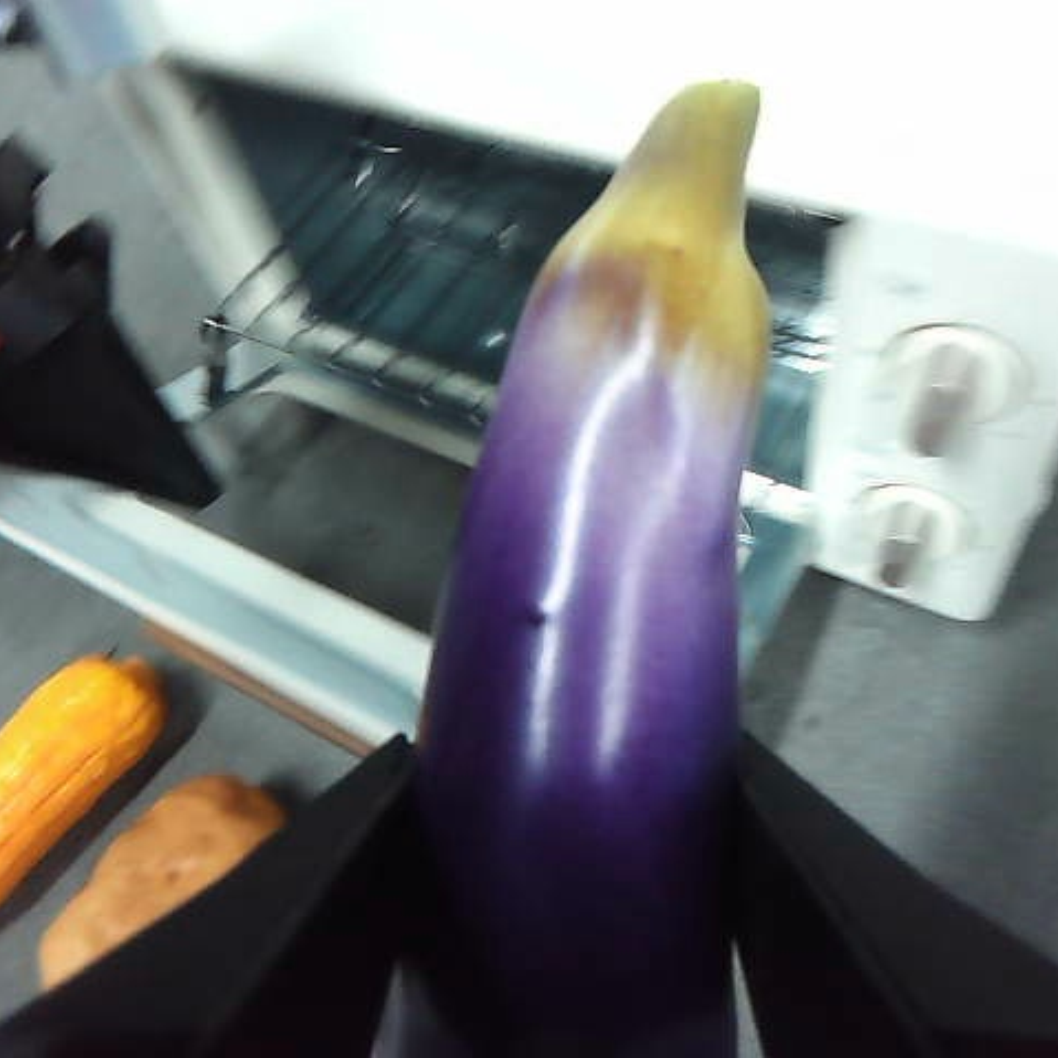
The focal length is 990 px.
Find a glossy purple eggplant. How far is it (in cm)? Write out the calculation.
Pixel: (588, 597)
Edges: (453, 561), (734, 575)
Span in the image = sqrt((734 - 453)^2 + (575 - 561)^2) = 281 px
Physical span ≈ 2.8 cm
Depth = focal length * physical span / span in the image = 990 * 2.8 / 281 = 9.9 cm
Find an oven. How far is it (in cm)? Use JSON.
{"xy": [986, 177], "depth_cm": 25.3}
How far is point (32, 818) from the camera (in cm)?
37.3
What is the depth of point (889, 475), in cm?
33.4
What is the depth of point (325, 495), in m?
0.487
